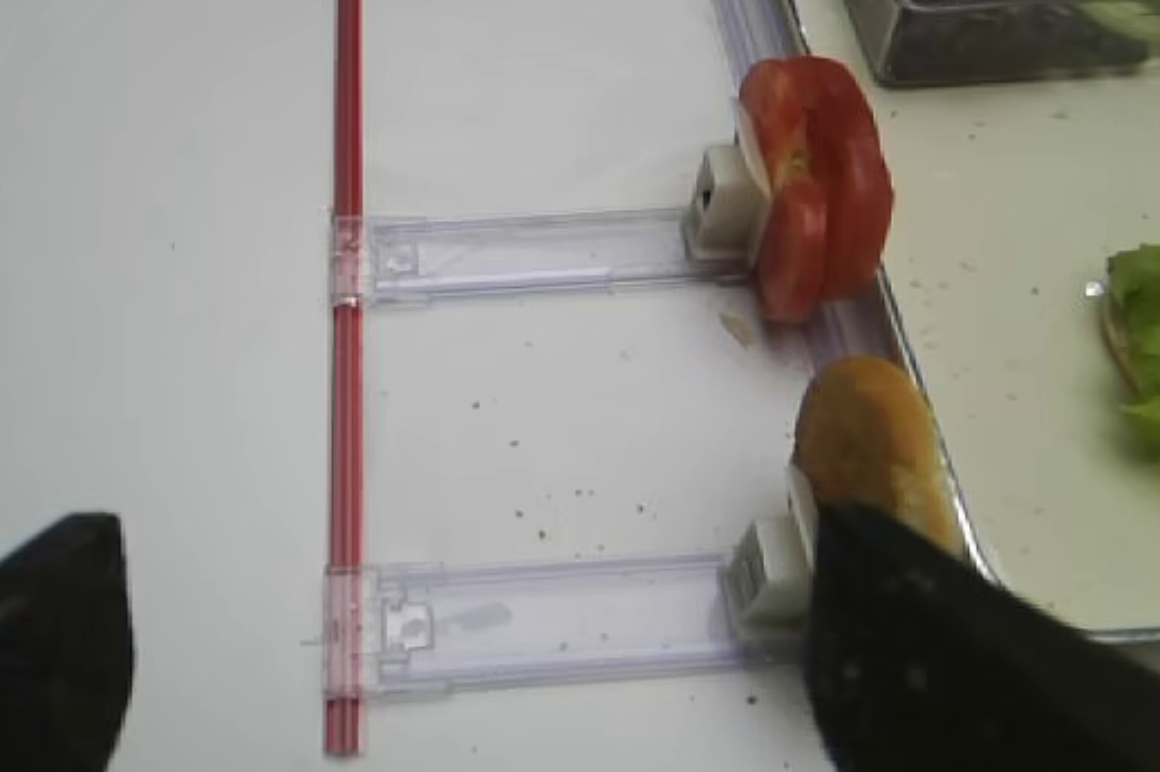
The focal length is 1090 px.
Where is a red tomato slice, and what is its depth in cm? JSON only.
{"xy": [791, 249], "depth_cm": 34.8}
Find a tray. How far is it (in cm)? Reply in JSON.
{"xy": [1031, 180], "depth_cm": 42.1}
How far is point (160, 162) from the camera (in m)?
0.441
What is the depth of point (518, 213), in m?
0.421
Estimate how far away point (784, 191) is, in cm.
35.6
